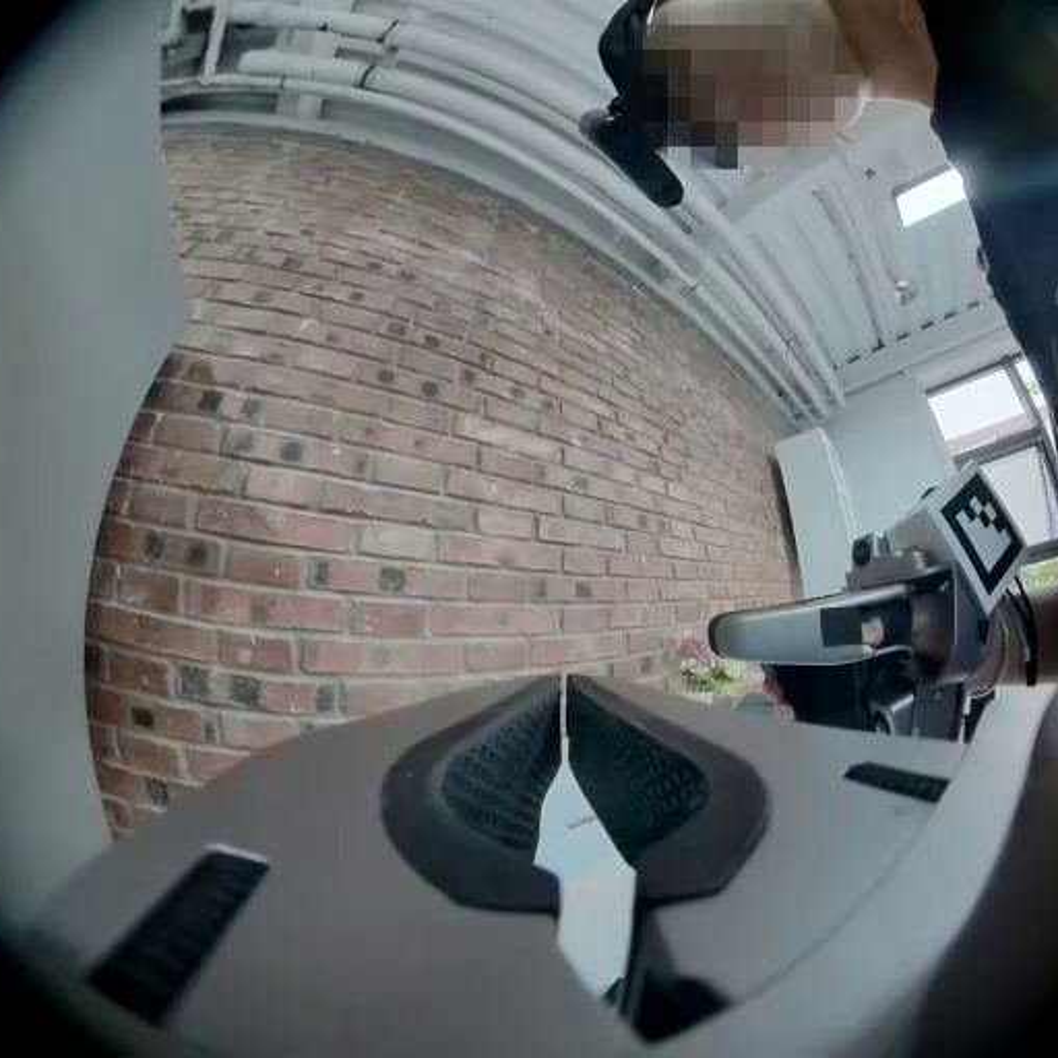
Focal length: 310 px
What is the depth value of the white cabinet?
53.3in
